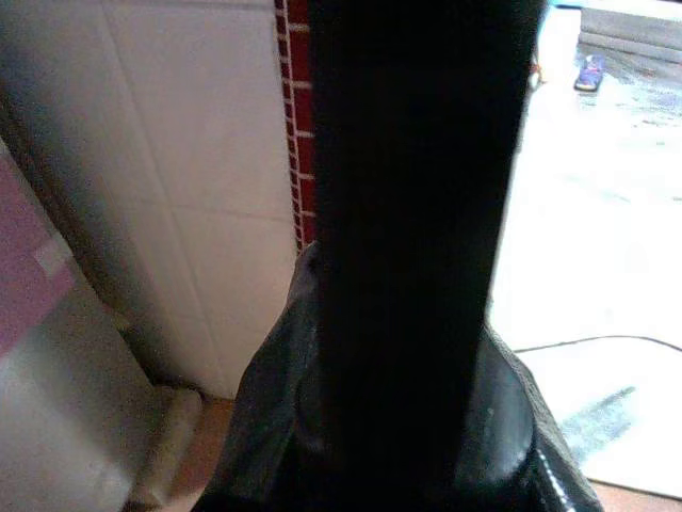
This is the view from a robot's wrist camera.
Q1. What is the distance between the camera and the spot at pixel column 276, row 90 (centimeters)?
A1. About 44.2 cm

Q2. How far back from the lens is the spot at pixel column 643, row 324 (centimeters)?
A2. About 105.9 cm

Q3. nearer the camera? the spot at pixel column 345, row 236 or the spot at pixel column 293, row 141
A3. The spot at pixel column 345, row 236

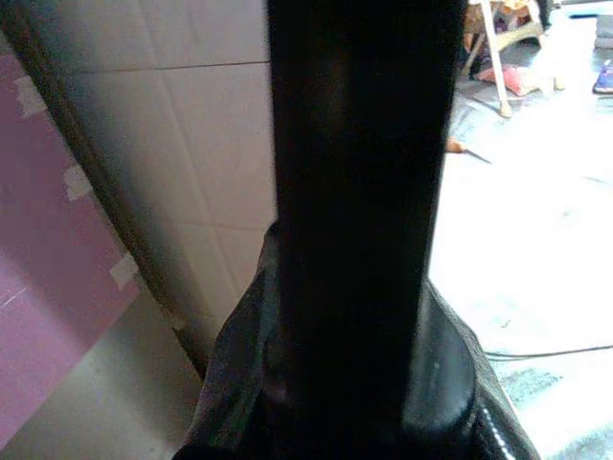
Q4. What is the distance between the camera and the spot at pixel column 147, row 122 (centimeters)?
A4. About 55.5 cm

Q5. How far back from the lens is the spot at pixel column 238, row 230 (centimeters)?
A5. About 61.3 cm

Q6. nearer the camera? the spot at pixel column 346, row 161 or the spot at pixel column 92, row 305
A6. The spot at pixel column 346, row 161

